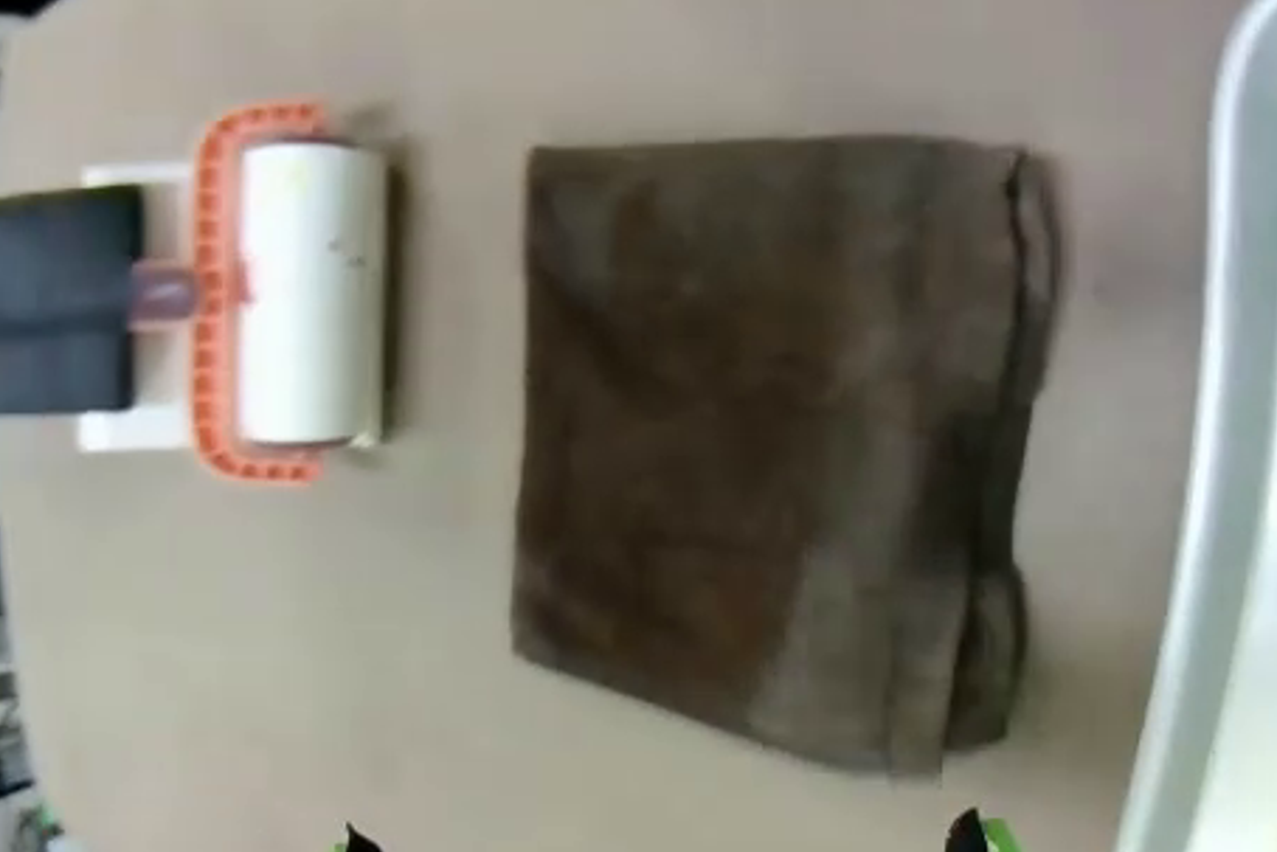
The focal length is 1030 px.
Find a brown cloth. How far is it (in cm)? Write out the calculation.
Pixel: (786, 336)
Endpoints: (772, 742), (794, 141)
Apparent size = sqrt((794 - 772)^2 + (742 - 141)^2) = 601 px
Real size ≈ 16.2 cm
Distance = focal length * real size / apparent size = 1030 * 16.2 / 601 = 27.8 cm
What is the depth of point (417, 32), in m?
0.343
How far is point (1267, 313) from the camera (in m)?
0.189
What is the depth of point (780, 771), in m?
0.297
